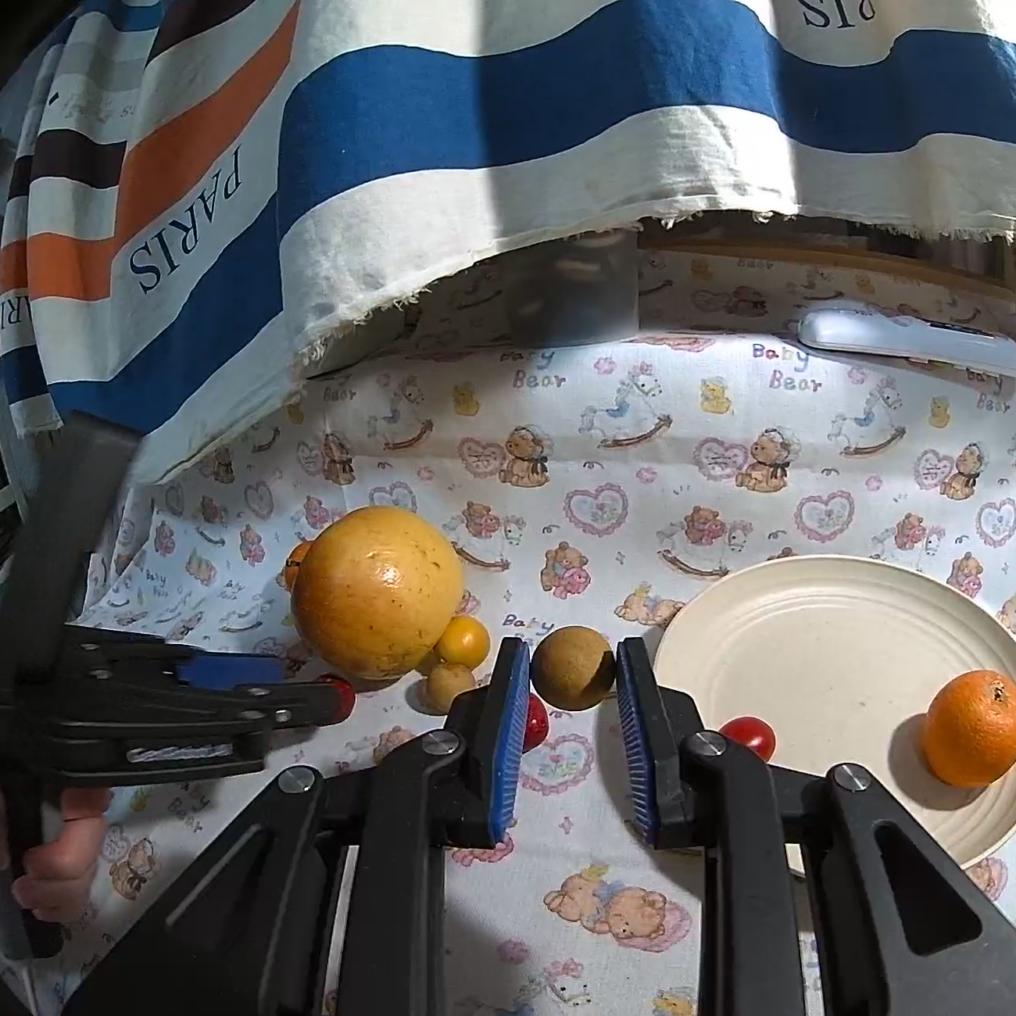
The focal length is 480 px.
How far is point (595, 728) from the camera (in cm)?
20.2
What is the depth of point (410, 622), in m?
0.20
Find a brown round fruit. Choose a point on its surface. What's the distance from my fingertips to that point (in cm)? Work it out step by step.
Where the fingertips would meet: pixel (575, 659), depth ≈ 12.9 cm
Brown round fruit: pixel (572, 667), depth ≈ 11.9 cm
Ahead = object depth - fingertip depth = 11.9 - 12.9 = -1.0 cm
Right of the fingertips ≈ -0.1 cm
Down from the fingertips ≈ 0.0 cm
Total distance = √(ahead² + right² + down²) = √((-1.0)² + (-0.1)² + 0.0²) = 1.0 cm
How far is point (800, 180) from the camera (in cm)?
18.4
